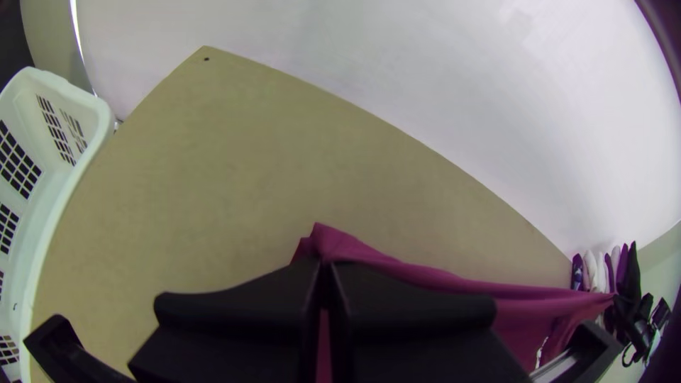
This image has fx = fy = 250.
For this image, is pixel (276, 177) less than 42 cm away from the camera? yes
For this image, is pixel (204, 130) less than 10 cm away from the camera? no
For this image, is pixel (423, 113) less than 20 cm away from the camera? no
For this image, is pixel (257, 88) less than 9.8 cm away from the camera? no
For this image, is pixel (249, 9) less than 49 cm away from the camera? yes
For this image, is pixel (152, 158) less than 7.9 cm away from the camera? no
